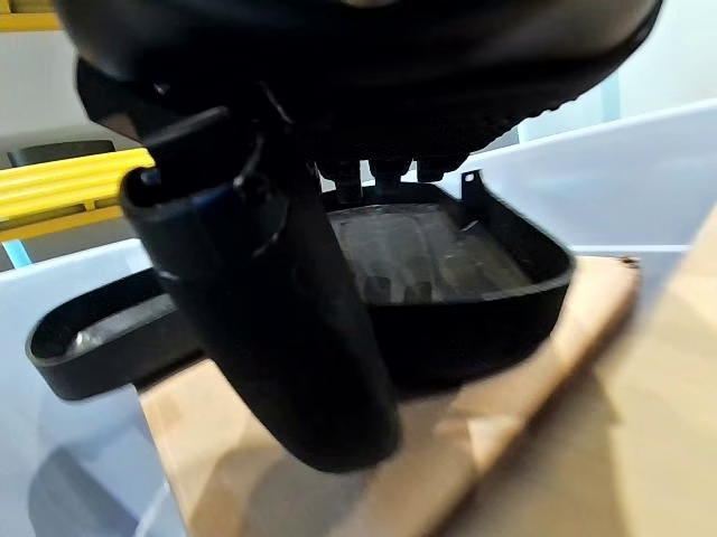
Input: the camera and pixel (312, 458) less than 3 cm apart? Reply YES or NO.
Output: NO.
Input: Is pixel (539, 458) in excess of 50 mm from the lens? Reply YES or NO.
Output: YES.
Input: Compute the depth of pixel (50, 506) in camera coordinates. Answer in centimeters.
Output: 25
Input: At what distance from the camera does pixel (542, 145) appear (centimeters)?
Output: 25
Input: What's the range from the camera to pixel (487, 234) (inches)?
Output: 7
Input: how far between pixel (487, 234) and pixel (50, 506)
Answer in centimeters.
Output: 37
